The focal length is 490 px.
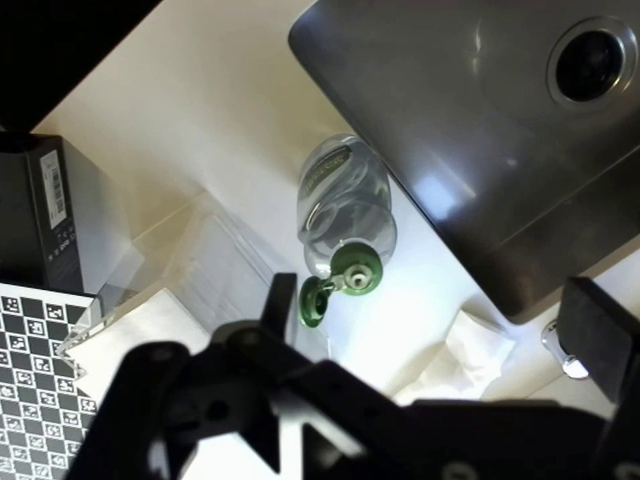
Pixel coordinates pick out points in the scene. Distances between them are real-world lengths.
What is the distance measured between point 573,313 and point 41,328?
431mm

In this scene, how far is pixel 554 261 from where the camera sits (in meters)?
0.623

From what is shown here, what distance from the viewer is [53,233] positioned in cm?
44.6

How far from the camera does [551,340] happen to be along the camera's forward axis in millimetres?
565

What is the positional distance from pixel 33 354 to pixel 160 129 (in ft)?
0.761

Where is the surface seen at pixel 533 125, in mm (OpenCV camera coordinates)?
(288, -154, 650)

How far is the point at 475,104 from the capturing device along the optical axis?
2.079 feet

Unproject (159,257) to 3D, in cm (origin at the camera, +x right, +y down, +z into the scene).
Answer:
(-14.7, 1.6, 45.4)

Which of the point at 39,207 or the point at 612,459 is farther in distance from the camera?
the point at 39,207

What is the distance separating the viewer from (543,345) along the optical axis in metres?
0.579

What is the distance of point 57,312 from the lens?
42.4 centimetres

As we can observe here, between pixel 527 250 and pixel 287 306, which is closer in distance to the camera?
pixel 287 306

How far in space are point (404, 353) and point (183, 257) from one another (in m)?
0.308

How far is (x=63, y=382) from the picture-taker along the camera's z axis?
0.455m

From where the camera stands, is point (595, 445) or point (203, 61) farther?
point (203, 61)

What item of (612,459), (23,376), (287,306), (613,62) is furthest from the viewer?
(613,62)

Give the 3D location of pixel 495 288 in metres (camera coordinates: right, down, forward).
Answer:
(0.235, 0.065, 0.647)

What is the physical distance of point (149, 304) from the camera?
32.3cm

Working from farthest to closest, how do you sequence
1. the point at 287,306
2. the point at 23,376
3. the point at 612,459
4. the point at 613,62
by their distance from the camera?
the point at 613,62
the point at 23,376
the point at 287,306
the point at 612,459

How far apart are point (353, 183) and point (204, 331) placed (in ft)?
0.491

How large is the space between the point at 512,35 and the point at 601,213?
27.6cm

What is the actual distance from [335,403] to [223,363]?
3.7cm

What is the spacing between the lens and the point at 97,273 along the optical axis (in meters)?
0.514
